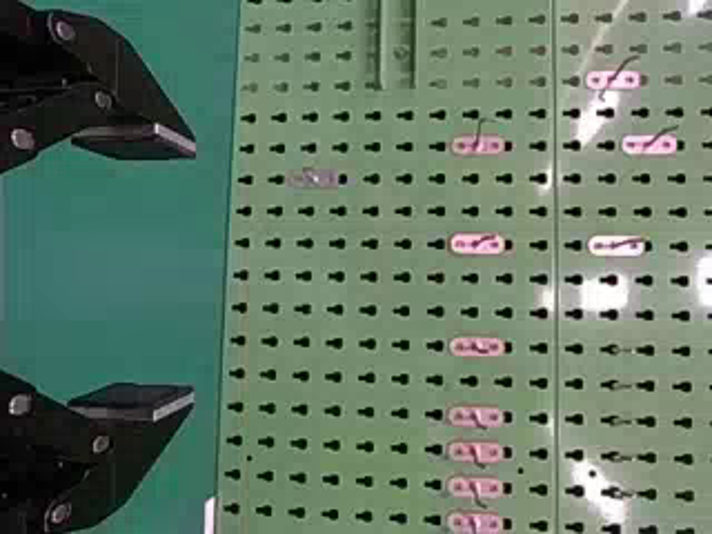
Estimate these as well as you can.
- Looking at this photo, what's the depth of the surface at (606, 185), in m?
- 0.66 meters, roughly.
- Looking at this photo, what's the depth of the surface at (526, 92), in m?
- 0.70 meters, roughly.
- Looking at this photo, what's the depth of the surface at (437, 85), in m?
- 0.73 meters, roughly.
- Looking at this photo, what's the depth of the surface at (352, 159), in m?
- 0.73 meters, roughly.
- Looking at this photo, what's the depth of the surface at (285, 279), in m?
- 0.73 meters, roughly.
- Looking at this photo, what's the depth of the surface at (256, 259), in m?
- 0.74 meters, roughly.
